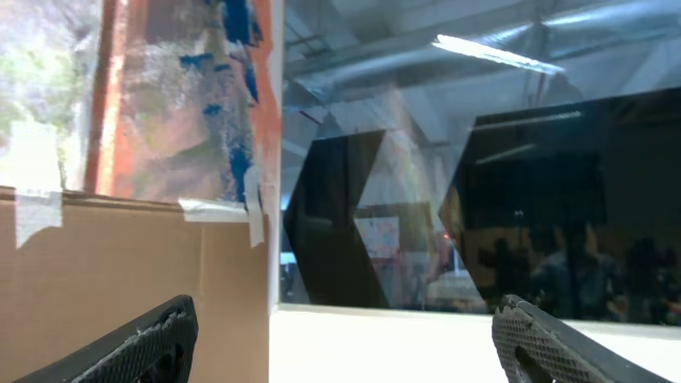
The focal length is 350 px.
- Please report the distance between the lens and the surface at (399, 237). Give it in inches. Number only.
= 31.1
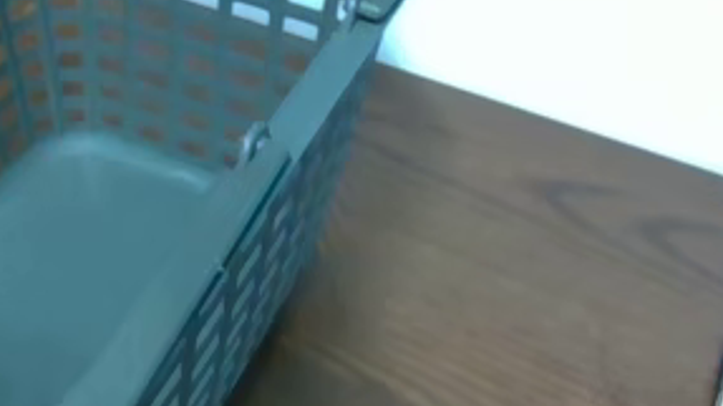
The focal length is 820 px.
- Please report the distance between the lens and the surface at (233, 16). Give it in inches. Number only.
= 21.4
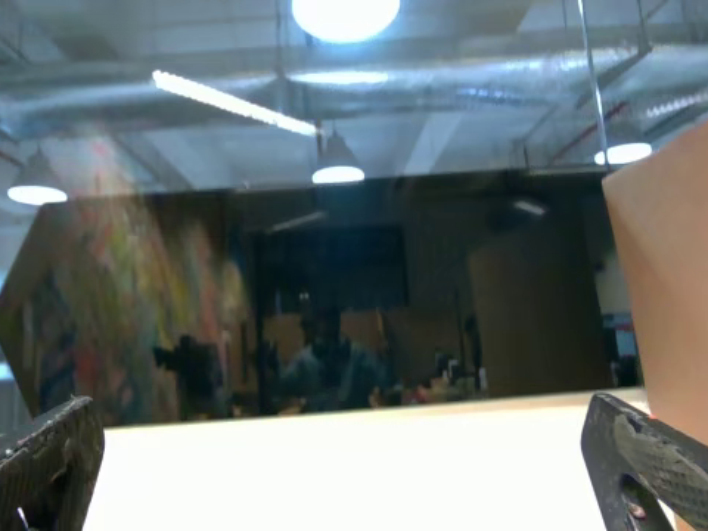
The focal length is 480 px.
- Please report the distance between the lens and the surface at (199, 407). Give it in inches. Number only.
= 33.6
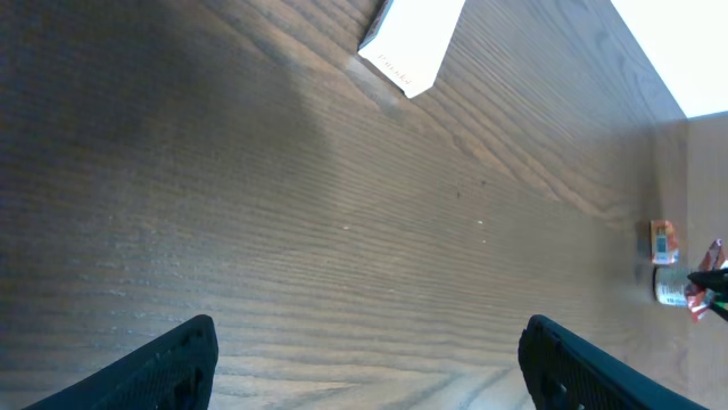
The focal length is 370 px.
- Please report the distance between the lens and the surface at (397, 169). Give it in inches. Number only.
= 10.4
